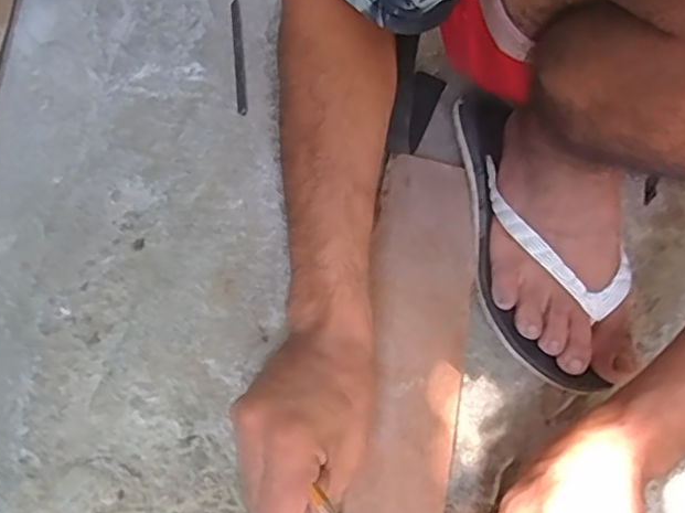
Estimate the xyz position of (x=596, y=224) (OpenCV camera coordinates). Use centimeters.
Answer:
(19.0, -2.5, 48.3)

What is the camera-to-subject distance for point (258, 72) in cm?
59.7

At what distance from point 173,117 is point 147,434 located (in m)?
0.29

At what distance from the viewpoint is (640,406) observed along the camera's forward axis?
38.4 cm

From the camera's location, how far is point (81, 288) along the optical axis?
0.49m

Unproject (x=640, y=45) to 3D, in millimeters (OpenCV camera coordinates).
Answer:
(99, -71, 211)

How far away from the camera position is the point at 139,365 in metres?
0.46

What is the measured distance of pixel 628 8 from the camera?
0.678ft

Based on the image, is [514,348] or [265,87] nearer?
[514,348]

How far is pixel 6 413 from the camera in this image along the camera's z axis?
44.4cm

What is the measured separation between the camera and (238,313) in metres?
0.49

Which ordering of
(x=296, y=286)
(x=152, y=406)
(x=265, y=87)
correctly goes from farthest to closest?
(x=265, y=87) → (x=152, y=406) → (x=296, y=286)

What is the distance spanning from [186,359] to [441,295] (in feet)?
0.66

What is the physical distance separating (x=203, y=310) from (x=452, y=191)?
0.23m

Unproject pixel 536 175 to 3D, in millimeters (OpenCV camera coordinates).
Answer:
(154, -65, 506)

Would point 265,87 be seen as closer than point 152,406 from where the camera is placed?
No

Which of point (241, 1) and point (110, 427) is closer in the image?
point (110, 427)

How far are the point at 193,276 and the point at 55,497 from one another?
0.599 ft

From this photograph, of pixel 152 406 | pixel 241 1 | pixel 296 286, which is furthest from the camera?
pixel 241 1

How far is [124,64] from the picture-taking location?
0.60 metres

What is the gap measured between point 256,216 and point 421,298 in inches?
6.09

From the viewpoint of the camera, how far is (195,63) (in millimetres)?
601

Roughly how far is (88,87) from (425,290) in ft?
1.25
